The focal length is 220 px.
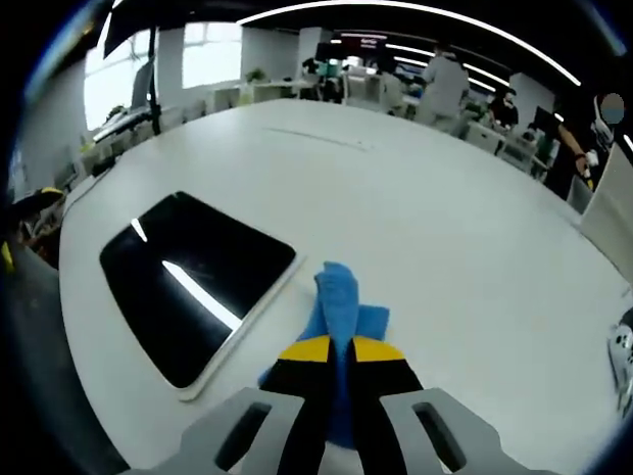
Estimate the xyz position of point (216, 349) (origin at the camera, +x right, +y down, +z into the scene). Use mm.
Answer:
(-69, 75, 120)

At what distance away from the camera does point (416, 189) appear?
0.31 m

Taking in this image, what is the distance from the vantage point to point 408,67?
374.0cm

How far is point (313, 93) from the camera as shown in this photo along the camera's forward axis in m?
3.69

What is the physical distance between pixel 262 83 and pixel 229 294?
4741mm

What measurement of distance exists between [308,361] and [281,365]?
0.01 meters

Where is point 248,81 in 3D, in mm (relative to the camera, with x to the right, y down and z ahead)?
(-1434, -3157, 3379)

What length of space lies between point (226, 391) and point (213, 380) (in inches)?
0.44

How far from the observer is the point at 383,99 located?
1.64 meters

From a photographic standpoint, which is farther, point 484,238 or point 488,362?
point 484,238

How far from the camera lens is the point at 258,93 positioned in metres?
3.22

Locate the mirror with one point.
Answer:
[191,276]

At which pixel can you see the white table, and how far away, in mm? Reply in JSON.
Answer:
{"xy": [451, 225], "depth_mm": 247}

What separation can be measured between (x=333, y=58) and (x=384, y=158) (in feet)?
13.34

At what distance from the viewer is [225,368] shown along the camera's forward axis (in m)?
0.12

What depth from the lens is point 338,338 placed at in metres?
0.10

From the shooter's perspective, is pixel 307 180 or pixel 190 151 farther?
pixel 190 151

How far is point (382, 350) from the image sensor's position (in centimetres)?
8.0

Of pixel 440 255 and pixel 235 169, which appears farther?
pixel 235 169

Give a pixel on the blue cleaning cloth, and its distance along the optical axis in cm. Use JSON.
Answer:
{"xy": [341, 306], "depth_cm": 11.2}
